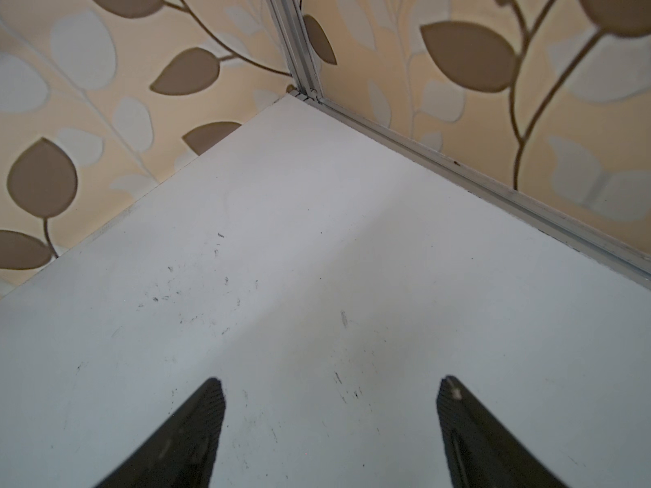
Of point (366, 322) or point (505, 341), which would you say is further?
point (366, 322)

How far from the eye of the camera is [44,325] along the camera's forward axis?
0.359 m

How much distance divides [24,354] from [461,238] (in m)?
0.511

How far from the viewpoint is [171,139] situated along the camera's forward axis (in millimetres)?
463

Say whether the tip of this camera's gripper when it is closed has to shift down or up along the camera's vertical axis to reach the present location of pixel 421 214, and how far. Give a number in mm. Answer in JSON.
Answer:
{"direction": "up", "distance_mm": 76}

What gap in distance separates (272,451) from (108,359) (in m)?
0.214

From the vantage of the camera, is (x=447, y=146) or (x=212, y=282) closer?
(x=212, y=282)

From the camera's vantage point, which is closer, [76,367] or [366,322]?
[366,322]

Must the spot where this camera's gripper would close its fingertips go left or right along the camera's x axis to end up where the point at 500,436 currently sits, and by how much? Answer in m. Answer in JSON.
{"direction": "right", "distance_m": 0.043}

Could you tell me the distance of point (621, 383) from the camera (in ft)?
0.535

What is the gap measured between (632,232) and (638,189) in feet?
0.142

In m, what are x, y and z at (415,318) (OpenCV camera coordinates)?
(0.073, 0.056, 0.220)

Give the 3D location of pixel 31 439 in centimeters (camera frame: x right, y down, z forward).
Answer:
(-28.0, 17.4, 27.3)

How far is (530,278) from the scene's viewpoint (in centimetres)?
20.9

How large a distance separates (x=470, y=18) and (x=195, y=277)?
0.370 m

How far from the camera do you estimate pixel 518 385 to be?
17.8cm

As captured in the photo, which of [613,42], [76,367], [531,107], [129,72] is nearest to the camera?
[613,42]

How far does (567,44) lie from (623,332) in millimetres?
194

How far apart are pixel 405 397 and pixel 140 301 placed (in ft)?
1.002

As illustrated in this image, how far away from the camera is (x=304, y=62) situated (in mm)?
490

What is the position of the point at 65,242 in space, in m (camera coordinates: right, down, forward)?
(-0.426, -0.002, 0.458)

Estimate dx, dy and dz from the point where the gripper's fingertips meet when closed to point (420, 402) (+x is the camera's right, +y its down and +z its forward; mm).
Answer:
(65, 54, 95)

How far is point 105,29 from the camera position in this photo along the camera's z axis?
356 mm

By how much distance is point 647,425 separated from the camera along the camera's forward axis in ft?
0.495

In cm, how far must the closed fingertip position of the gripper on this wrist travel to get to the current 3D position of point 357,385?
12.5

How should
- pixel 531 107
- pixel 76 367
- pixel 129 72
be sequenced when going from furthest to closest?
1. pixel 129 72
2. pixel 76 367
3. pixel 531 107

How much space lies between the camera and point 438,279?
0.230 metres
